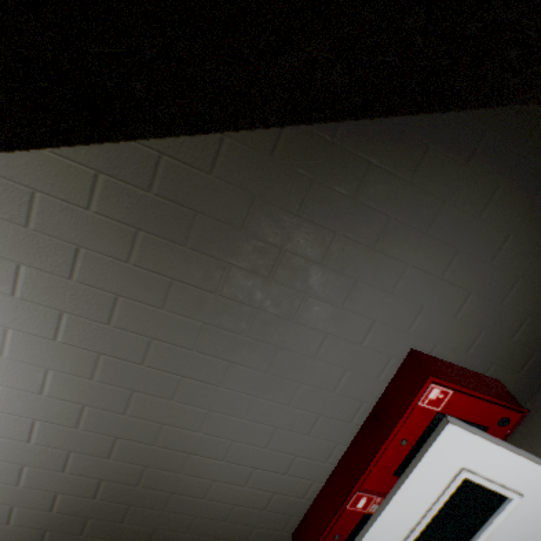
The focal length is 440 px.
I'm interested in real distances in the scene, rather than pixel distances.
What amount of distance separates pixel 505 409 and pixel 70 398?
88.8 inches

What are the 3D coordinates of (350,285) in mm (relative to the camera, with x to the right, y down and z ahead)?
(400, 81, 2143)

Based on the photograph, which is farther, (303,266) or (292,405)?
(292,405)

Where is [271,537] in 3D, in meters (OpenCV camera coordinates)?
(0.01, 1.81, 2.80)

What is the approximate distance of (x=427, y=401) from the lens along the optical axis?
208 centimetres

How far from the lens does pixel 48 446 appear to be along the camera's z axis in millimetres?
2391

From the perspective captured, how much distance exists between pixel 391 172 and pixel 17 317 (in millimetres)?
1794

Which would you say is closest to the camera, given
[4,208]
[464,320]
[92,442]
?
[4,208]

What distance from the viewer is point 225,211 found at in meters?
1.98

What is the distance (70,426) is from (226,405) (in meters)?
0.81

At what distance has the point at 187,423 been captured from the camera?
2393mm

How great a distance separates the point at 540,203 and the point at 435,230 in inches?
20.6

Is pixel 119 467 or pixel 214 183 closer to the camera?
pixel 214 183

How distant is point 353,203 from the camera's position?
2.00m

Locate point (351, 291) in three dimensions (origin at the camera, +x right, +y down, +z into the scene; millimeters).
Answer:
(409, 109, 2154)

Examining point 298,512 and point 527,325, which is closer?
point 527,325

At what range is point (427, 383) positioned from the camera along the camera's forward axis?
2043 mm

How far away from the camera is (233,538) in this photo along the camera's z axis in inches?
109

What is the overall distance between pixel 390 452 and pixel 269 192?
1.47 meters

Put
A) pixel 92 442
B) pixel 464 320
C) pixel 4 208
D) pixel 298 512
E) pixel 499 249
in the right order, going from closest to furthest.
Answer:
pixel 4 208 → pixel 499 249 → pixel 464 320 → pixel 92 442 → pixel 298 512

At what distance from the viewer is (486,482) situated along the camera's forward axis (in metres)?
1.74

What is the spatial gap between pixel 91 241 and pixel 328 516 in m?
1.97

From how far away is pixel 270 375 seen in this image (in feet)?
7.57
